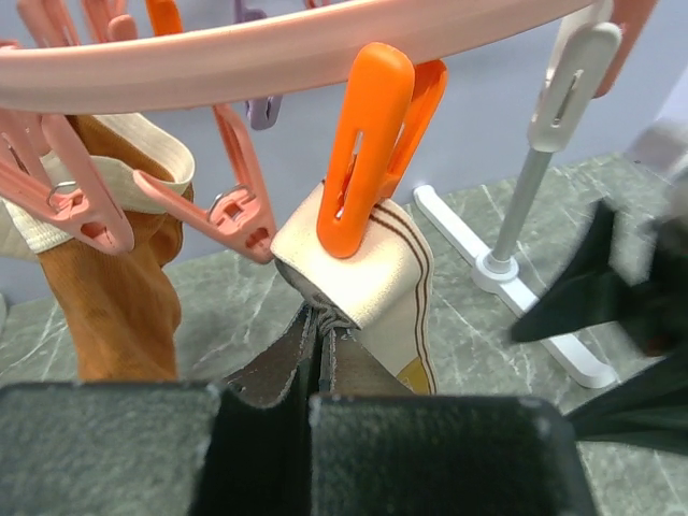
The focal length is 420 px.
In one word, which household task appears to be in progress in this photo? Laundry
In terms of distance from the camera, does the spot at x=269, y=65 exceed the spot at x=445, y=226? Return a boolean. false
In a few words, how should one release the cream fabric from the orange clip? Squeeze the clip open first
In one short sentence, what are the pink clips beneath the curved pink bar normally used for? They are normally used to hold washed items while they dry.
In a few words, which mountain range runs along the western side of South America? The Andes
